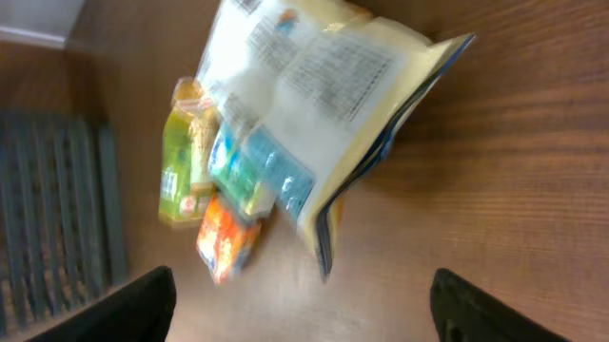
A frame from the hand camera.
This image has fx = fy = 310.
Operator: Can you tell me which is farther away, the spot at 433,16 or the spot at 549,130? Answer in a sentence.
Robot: Between the spot at 433,16 and the spot at 549,130, the more distant from the lens is the spot at 433,16.
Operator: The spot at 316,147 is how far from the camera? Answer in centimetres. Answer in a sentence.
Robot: The distance between the camera and the spot at 316,147 comes out to 16.0 centimeters.
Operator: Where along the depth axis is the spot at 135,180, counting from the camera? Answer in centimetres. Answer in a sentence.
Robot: The camera depth at the spot at 135,180 is 52.7 centimeters.
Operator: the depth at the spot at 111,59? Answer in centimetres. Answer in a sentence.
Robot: From where the picture was taken, the spot at 111,59 is about 58.2 centimeters away.
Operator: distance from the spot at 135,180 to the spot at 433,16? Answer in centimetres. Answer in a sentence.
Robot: Going straight from the spot at 135,180 to the spot at 433,16 covers 51.7 centimeters.
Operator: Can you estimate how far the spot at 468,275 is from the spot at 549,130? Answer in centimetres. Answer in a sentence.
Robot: distance from the spot at 549,130 to the spot at 468,275 is roughly 8.2 centimeters
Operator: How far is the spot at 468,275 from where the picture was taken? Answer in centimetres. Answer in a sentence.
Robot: The picture puts the spot at 468,275 at a depth of 16.4 centimeters.
